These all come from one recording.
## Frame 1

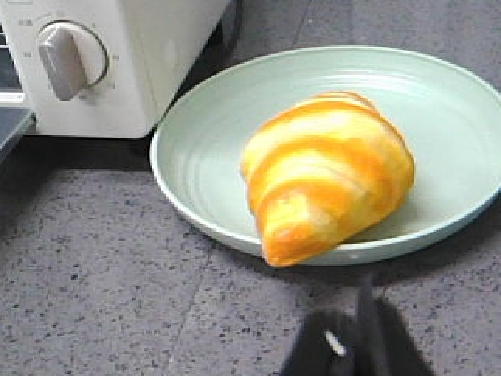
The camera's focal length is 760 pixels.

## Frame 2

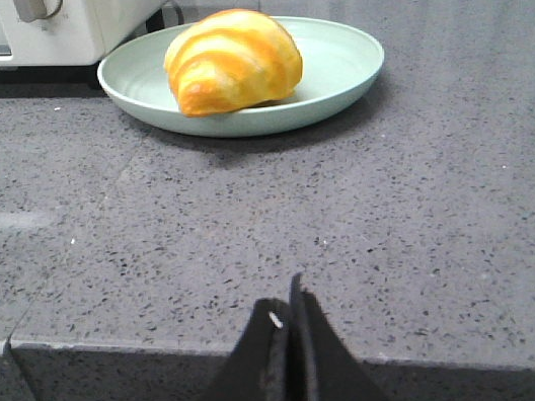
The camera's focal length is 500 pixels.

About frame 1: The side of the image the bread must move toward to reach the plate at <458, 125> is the right.
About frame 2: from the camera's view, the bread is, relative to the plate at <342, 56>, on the left.
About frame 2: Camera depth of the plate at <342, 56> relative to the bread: farther.
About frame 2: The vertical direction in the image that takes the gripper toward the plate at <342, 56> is up.
